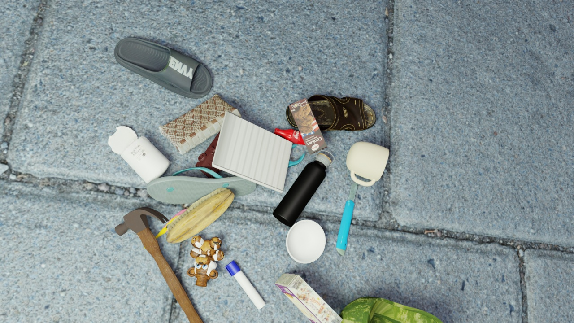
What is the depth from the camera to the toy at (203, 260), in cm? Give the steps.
Edge pixels: (200, 235), (200, 286)
True size across the line of sight ≈ 12.2 cm
Size in the image = 286 − 235 = 51 px
Focal length ≈ 410 px
Distance from the camera = focal length × true size / size in the image = 410 × 12.2 / 51 = 98.1 cm
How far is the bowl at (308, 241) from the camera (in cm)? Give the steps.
Edge pixels: (305, 219), (305, 263)
True size across the line of sight ≈ 11.5 cm
Size in the image = 263 − 219 = 44 px
Distance from the camera = focal length × true size / size in the image = 410 × 11.5 / 44 = 107.2 cm
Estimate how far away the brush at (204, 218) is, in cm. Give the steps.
Edge pixels: (166, 240), (231, 191)
True size across the line of sight ≈ 20.0 cm
Size in the image = √((231 − 166)² + (240 − 191)²) = 81 px
Distance from the camera = focal length × true size / size in the image = 410 × 20.0 / 81 = 101.2 cm
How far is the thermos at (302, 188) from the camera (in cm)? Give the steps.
Edge pixels: (329, 152), (280, 222)
True size across the line of sight ≈ 22.6 cm
Size in the image = √((329 − 280)² + (222 − 152)²) = 85 px
Distance from the camera = focal length × true size / size in the image = 410 × 22.6 / 85 = 109.0 cm
